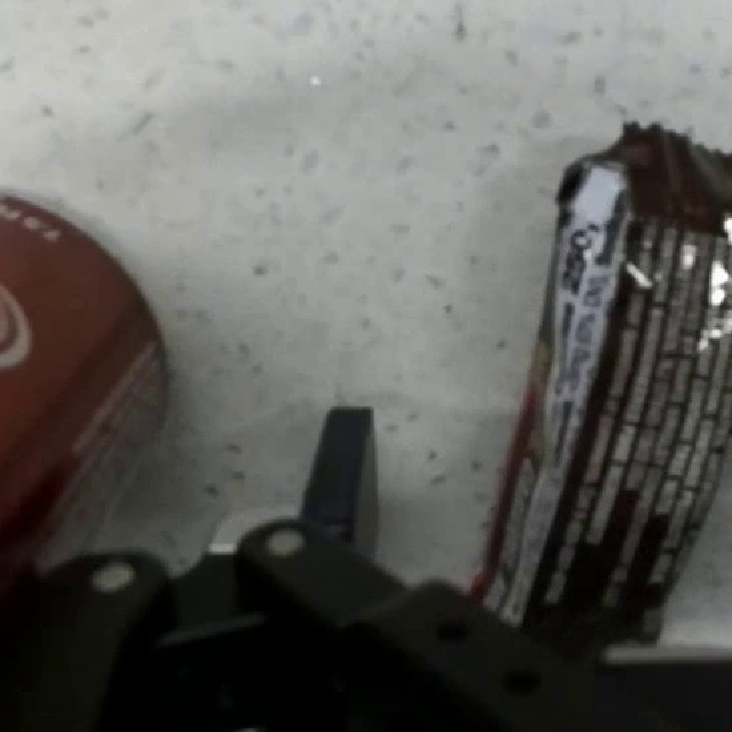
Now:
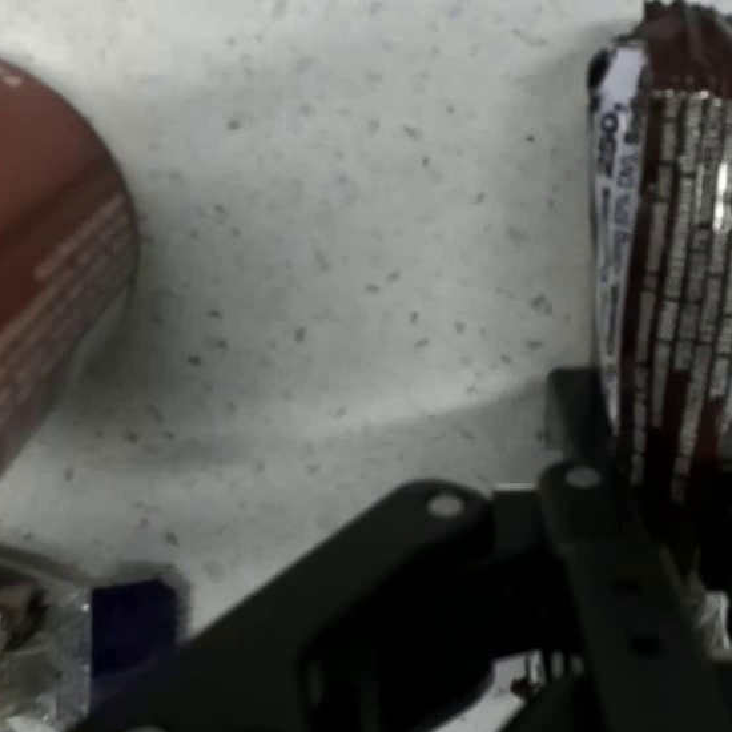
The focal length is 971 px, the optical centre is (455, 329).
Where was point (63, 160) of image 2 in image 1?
[97, 318]
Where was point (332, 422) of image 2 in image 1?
hidden
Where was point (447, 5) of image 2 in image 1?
[474, 165]
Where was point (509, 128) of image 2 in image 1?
[531, 280]
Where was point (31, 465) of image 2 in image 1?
hidden
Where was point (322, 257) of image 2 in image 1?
[343, 397]
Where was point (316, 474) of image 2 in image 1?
hidden
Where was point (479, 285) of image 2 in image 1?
[498, 427]
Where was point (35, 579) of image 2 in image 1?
hidden
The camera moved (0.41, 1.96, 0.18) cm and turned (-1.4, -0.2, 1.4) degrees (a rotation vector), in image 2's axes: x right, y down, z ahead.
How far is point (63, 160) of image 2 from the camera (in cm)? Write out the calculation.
Match in image 1: (97, 318)
Lens distortion: small
Corrected for the turn = (97, 318) rotated by (1.4, 0.2, -1.4) degrees = (100, 303)
Disparity in y = 303 - 160 = 143 px
Pixels from centre = 303 - 329 = -26 px
Depth = (focal length · move down - pixels from centre · move ahead) / disparity = (971 · 1.96 - (-26) · 0.18) / 143 = (1903.16 - (-4.68)) / 143 = 1907.84 / 143 = 13.3 cm
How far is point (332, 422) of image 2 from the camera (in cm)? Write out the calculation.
Match in image 1: hidden, so can't triangulate
Depth by eye ≈ 17.4 cm
